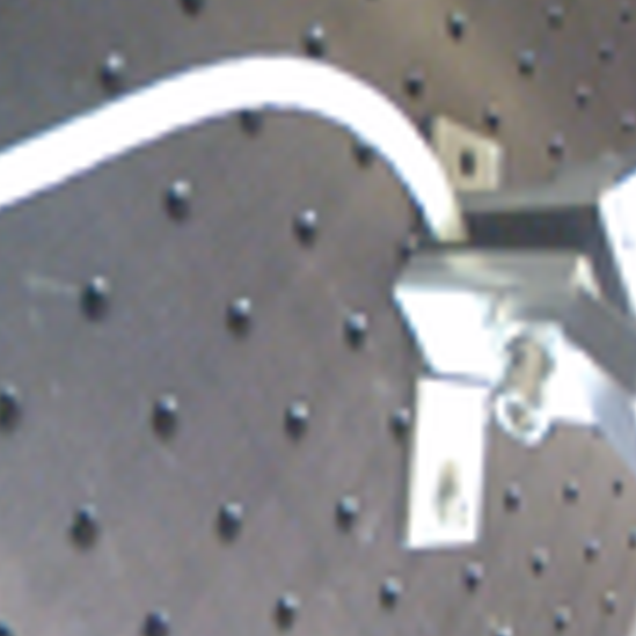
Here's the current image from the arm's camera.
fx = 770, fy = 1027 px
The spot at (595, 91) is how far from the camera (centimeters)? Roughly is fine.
27cm.
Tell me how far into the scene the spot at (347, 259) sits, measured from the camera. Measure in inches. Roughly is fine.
8in.
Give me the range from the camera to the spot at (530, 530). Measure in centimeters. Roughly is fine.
24cm.
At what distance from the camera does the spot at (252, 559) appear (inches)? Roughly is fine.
7in.
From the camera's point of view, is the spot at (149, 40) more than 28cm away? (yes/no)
No.
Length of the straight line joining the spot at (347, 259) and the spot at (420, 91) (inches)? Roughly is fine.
2in.
